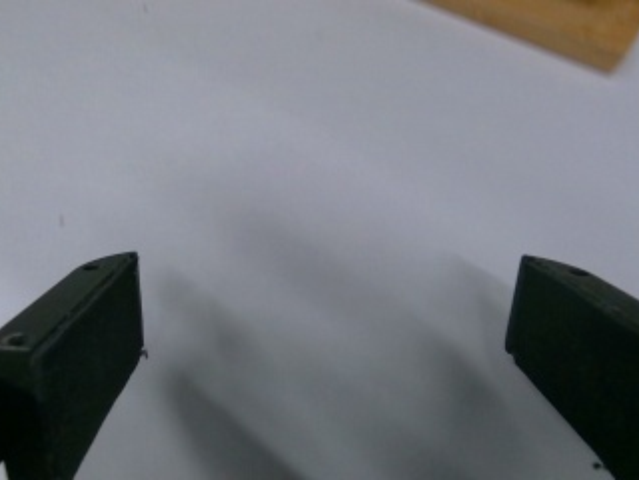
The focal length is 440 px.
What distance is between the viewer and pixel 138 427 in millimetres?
106

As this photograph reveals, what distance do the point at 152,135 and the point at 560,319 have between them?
0.442ft

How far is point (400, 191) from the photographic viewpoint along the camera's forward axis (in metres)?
0.143

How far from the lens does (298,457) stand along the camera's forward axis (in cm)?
10.3

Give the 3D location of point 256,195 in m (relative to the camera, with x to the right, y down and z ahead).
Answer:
(-0.021, -0.015, 0.141)

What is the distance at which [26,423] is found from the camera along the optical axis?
0.055 m

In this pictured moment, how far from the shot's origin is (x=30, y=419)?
0.055 meters

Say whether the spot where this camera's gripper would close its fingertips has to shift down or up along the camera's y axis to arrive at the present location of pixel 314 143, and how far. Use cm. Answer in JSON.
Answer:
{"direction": "up", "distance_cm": 4.0}

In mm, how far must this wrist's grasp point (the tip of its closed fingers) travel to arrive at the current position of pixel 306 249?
20

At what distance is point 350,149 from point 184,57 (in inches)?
3.13

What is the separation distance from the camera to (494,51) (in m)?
0.177

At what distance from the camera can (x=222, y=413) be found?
108mm

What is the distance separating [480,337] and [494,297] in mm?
13

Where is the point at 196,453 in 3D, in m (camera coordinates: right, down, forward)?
(-0.030, 0.052, 0.103)

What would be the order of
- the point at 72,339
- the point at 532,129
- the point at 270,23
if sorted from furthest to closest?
the point at 270,23 > the point at 532,129 > the point at 72,339

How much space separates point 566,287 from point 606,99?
0.120 meters

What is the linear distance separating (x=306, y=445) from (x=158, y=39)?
16.4 cm

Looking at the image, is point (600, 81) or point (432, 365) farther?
point (600, 81)

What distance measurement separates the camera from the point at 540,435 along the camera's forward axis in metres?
0.108

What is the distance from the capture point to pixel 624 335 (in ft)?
0.226

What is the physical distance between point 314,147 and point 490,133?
6.1 cm

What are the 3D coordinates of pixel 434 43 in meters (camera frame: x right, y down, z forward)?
(0.046, -0.079, 0.179)

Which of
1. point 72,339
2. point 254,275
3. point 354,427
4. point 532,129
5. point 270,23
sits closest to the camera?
point 72,339

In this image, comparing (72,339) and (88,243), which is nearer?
(72,339)

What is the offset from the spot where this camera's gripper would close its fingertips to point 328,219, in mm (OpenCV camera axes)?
(4, -13, 24)

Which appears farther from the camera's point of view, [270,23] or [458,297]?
[270,23]

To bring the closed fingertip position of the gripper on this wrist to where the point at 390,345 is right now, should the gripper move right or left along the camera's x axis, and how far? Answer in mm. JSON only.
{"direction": "right", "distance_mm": 20}
